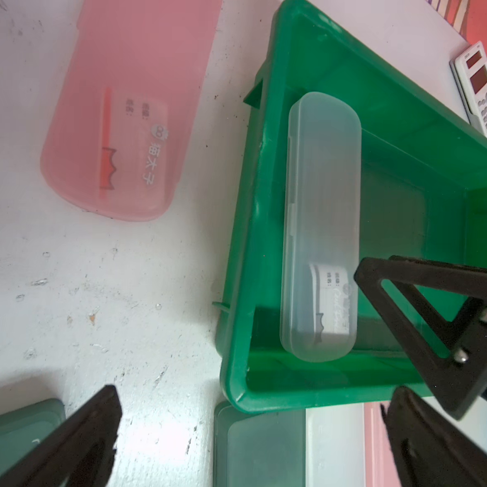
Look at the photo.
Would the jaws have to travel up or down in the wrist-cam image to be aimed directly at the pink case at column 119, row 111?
Up.
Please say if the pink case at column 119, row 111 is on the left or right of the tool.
Left.
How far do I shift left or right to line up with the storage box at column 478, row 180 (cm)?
Right: 29 centimeters.
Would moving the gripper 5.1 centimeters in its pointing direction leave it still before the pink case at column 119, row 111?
Yes.
